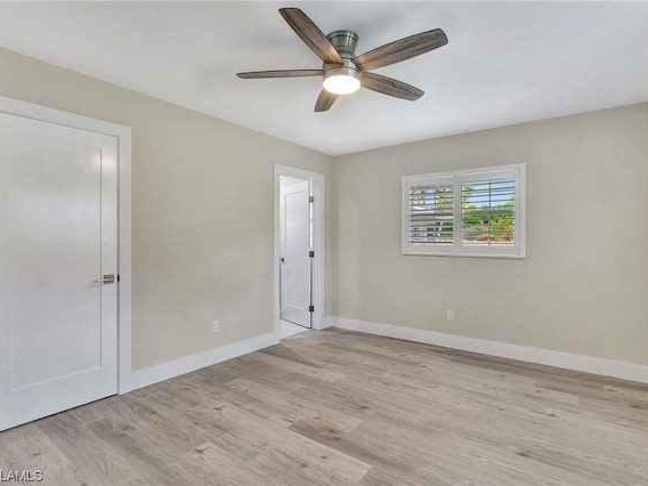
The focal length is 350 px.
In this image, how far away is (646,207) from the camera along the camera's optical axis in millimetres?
3210

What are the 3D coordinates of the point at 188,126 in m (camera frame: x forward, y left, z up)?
(3.59, 1.37, 1.19)

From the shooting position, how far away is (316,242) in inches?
209

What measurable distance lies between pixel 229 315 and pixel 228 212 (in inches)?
45.8

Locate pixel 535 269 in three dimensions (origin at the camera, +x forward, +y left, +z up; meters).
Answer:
(3.76, -2.31, -0.29)

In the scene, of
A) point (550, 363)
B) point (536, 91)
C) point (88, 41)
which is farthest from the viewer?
point (550, 363)

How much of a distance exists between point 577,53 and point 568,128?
1.43 meters

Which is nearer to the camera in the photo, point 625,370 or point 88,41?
point 88,41

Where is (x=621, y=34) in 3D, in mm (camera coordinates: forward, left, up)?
(2175, -1888, 1322)

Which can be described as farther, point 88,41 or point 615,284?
point 615,284

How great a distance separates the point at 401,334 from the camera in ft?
15.6

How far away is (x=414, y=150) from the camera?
183 inches

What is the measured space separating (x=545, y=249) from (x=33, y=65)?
15.9ft

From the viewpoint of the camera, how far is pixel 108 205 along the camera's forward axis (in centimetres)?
300

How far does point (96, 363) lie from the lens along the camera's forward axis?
2.94m

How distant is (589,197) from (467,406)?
96.0 inches

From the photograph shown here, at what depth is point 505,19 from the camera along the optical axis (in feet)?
6.74

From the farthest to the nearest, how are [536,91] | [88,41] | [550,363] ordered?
1. [550,363]
2. [536,91]
3. [88,41]

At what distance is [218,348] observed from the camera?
387 centimetres

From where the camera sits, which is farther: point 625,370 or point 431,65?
point 625,370

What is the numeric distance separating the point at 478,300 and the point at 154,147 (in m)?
3.86

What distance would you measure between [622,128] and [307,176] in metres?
3.54

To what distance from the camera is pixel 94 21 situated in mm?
2168
